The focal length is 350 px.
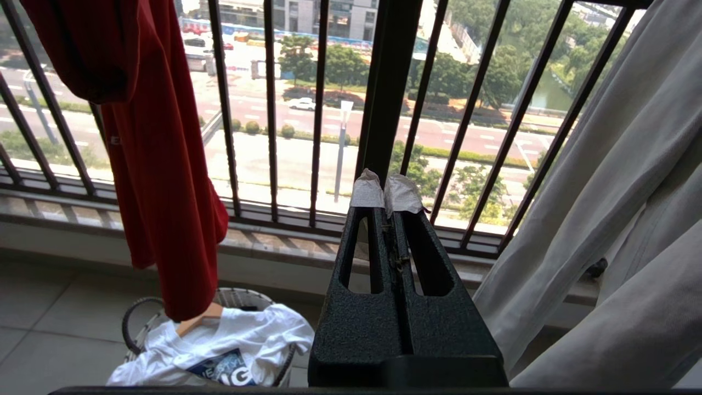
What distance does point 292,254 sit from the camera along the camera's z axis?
1.199m

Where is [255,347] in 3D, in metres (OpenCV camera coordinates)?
(-0.221, 0.342, 0.817)

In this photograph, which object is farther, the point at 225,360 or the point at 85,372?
the point at 85,372

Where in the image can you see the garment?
(158, 164)

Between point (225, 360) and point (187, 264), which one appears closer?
point (187, 264)

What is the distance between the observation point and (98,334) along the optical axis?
1.204 meters

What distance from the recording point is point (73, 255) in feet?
4.382

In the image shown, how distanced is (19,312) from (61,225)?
339 millimetres

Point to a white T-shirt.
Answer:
(230, 339)

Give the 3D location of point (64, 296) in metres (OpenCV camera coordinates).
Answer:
(-1.051, 0.358, 1.298)

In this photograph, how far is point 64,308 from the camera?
126.5 centimetres

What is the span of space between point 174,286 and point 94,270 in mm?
1245

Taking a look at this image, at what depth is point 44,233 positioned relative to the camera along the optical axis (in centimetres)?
127.9

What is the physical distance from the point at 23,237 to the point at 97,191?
343mm

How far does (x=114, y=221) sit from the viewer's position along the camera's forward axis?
1.222 metres

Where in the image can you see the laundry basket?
(247,299)

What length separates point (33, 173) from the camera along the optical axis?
50.32 inches

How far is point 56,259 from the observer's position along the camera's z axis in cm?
135.9

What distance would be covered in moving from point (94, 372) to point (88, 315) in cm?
22.4
